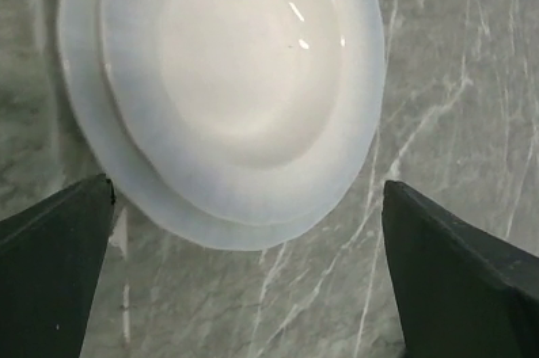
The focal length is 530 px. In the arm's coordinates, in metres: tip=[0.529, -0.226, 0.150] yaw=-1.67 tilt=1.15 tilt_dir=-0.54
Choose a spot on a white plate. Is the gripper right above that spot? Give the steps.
White plate: pixel (245, 48)
Spot straight below the gripper: (62, 181)
Error right in the image ≈ 0.089 m
Error up in the image ≈ 0.073 m
Image right, in the arm's axes = (cos(yaw), sin(yaw)) = (cos(-1.67), sin(-1.67)) = (-0.099, -0.995)
Image up, in the arm's axes = (-sin(yaw), cos(yaw)) = (0.995, -0.099)
Move = error right × image right + error up × image up = 0.089 × (-0.099, -0.995) + 0.073 × (0.995, -0.099) = (0.064, -0.096) m
Target = tip + move = (0.529, -0.226) + (0.064, -0.096) = (0.593, -0.322) m
Length of the move = √(0.064² + (-0.096)²) = 0.115 m
Lined up (within 0.02 m)? 0.115 ≥ 0.02, so no
